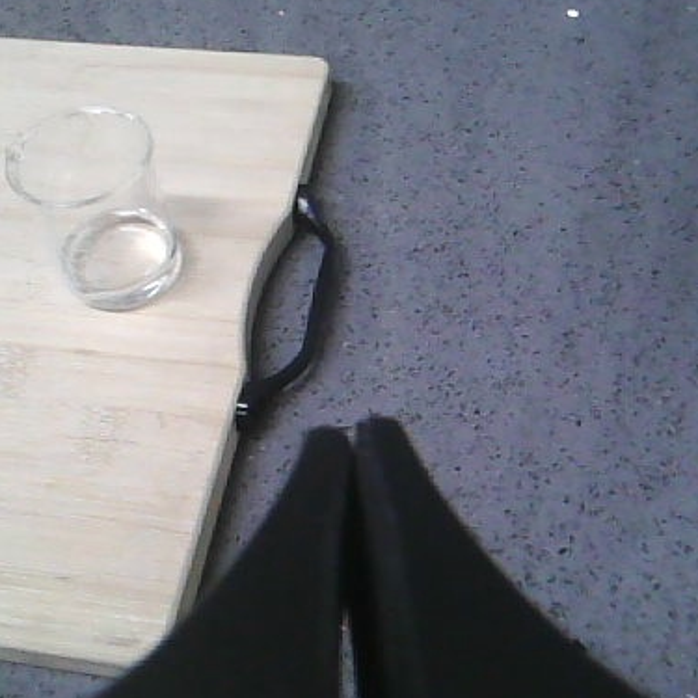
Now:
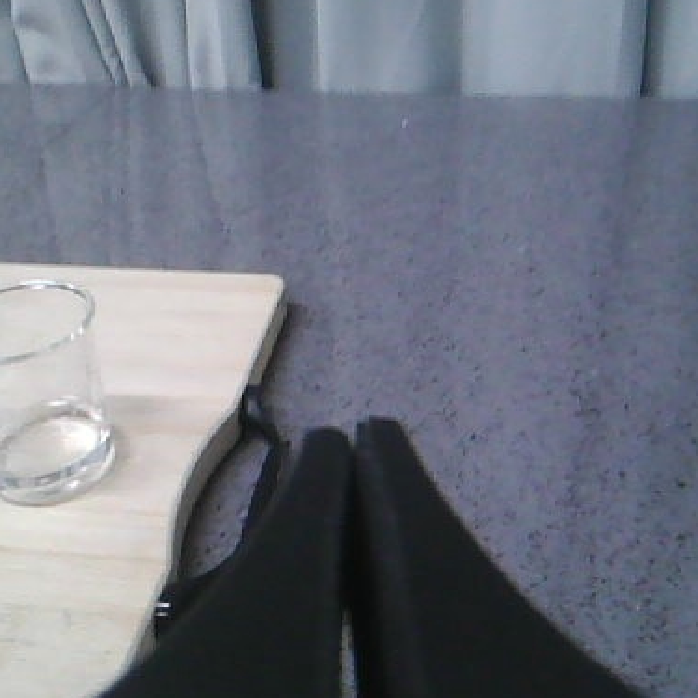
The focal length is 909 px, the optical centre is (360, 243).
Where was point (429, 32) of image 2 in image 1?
out of view
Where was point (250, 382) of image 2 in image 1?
[301, 181]
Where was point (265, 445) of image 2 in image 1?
[319, 243]
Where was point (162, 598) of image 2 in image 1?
[240, 400]
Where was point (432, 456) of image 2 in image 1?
[476, 255]
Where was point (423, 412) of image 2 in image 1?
[468, 206]
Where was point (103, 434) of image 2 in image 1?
[169, 242]
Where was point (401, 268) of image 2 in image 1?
[446, 39]
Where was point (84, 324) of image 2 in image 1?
[145, 162]
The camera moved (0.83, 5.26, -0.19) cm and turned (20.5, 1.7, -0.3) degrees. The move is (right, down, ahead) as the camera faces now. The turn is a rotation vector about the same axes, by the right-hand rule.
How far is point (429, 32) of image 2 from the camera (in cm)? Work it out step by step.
In image 1: out of view, so can't triangulate
Depth by eye ≈ 70.3 cm
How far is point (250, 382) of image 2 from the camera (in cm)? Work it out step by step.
In image 1: (301, 181)
Lens distortion: small
Corrected for the turn = (301, 181) rotated by (-20.5, -1.7, 0.3) degrees = (270, 514)
Parallax in y = 514 - 382 = 132 px
Pixels from centre = 514 - 243 = 271 px
Depth = (focal length × move down - pixels from centre × move ahead) / parallax = (909 × 5.26 - 271 × (-0.19)) / 132 = (4781.34 - (-51.49)) / 132 = 4832.83 / 132 = 36.6 cm
